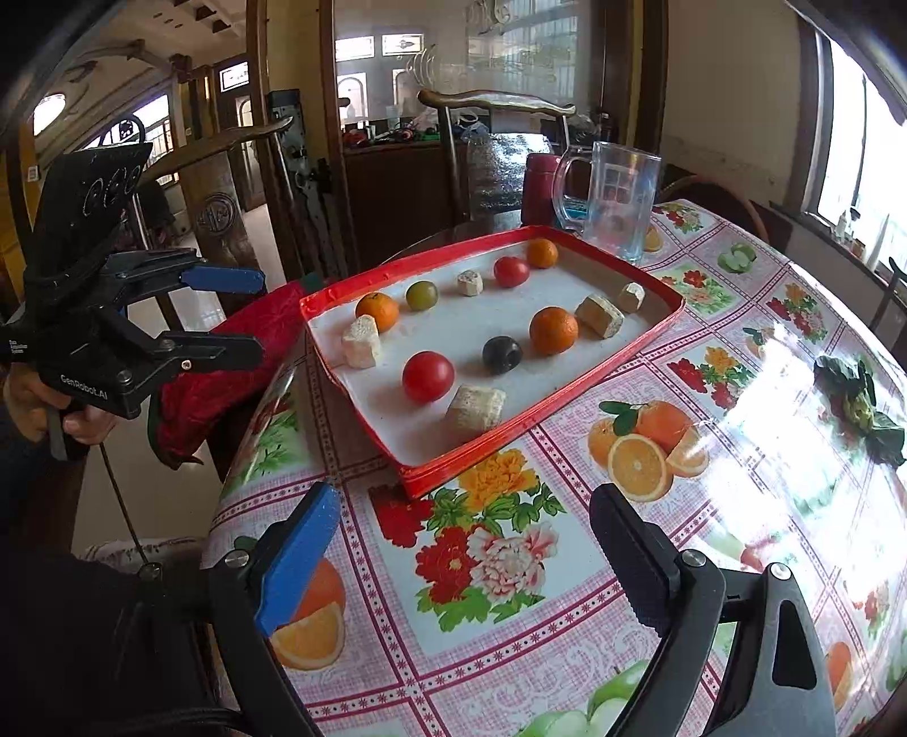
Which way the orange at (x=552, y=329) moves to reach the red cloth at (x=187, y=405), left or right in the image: left.
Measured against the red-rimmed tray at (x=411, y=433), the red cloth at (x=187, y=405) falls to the left in the image.
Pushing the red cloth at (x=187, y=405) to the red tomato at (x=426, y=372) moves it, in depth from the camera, closer
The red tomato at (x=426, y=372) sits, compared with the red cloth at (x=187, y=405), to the right in the photo.
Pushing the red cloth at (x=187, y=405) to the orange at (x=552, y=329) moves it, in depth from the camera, closer
